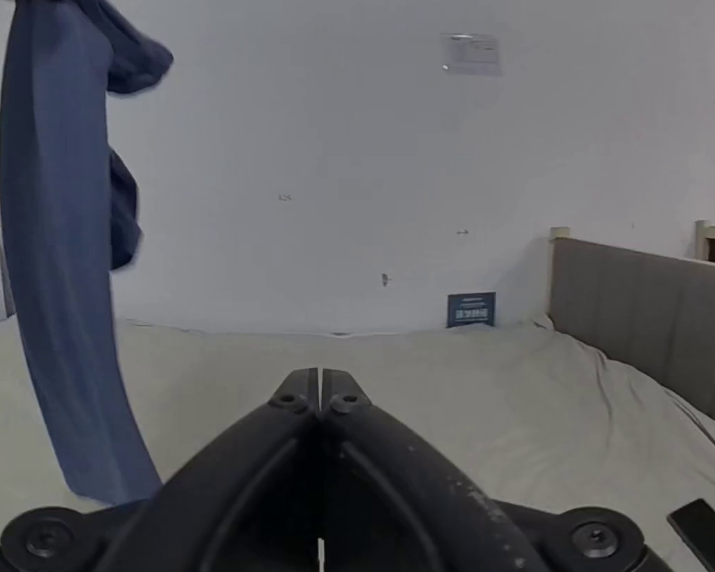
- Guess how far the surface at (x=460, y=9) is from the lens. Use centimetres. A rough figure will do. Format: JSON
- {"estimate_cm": 116}
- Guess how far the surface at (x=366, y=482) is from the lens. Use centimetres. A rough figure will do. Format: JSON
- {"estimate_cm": 8}
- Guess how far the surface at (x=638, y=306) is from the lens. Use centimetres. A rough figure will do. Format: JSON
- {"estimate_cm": 78}
